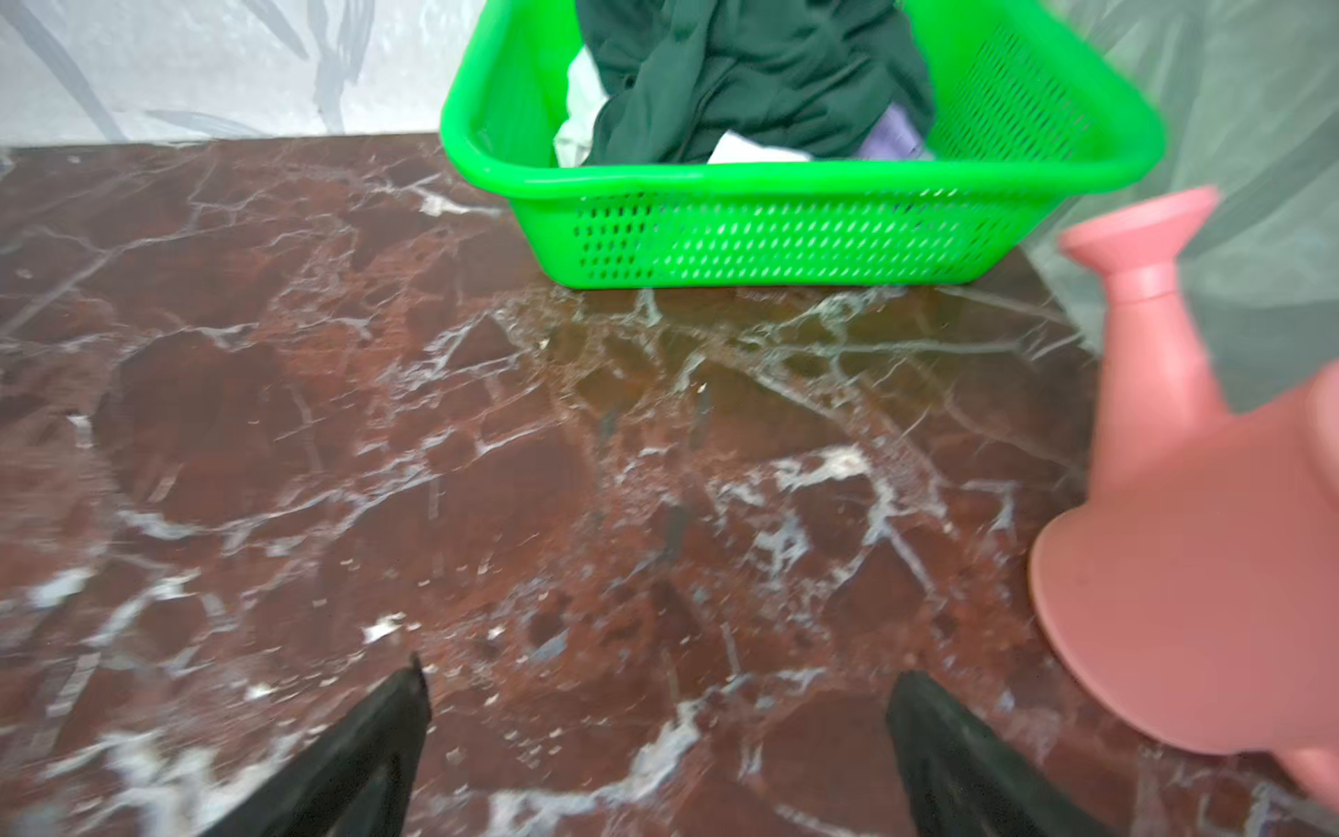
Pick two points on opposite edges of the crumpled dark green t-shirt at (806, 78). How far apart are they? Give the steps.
Actual size ≈ 22.2 cm
Edge pixels: (601, 83), (929, 76)
Size in the image = √((929 - 601)² + (83 - 76)²) = 328 px
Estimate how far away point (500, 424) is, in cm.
26.5
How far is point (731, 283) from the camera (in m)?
0.31
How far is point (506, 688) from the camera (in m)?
0.20
